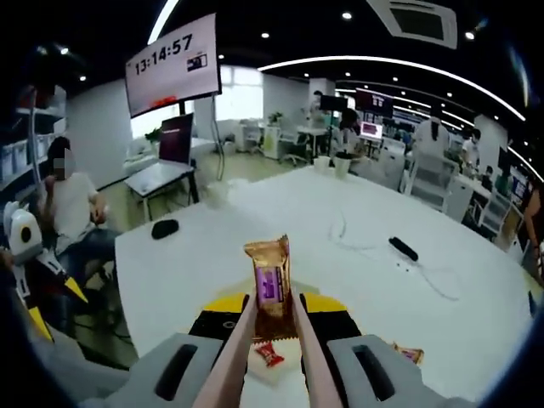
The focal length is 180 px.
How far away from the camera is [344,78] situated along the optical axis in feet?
14.50

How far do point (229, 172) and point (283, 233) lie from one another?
9.944 feet

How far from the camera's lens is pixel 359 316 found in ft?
0.94

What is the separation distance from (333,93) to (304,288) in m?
6.57

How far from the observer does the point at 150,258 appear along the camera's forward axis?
1.304ft

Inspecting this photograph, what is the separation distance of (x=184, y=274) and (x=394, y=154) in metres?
2.69

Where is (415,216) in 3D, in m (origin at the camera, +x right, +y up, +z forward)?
(0.613, -0.024, 0.611)

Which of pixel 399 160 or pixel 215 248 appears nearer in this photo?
pixel 215 248

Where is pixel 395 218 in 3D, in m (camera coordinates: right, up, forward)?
(0.480, -0.029, 0.599)

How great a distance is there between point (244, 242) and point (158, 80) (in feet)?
2.48

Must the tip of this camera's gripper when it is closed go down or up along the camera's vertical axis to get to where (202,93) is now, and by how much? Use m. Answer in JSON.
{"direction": "up", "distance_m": 0.475}

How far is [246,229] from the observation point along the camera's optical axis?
0.53 m

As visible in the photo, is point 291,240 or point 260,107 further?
point 260,107

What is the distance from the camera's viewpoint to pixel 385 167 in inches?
83.67

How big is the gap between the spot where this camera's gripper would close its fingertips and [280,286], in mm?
11

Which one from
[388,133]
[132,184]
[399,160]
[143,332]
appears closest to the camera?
[143,332]

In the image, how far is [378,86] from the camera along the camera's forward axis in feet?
13.80

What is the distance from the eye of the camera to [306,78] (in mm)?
5059

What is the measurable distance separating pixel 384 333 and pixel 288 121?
389.1 centimetres

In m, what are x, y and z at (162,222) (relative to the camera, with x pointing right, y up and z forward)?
(-0.362, -0.037, 0.502)

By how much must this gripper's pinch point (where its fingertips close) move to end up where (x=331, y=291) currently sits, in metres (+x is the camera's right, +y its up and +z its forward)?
(0.109, -0.119, 0.217)

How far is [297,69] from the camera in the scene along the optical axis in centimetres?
450.1

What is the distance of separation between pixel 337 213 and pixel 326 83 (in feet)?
19.80

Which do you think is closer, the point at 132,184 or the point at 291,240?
the point at 291,240

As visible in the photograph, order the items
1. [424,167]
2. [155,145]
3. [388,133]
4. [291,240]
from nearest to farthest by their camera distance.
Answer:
[291,240] → [424,167] → [155,145] → [388,133]

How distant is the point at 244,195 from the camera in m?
0.73

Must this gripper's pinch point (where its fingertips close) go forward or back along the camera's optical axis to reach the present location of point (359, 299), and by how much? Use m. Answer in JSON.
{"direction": "forward", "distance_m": 0.193}
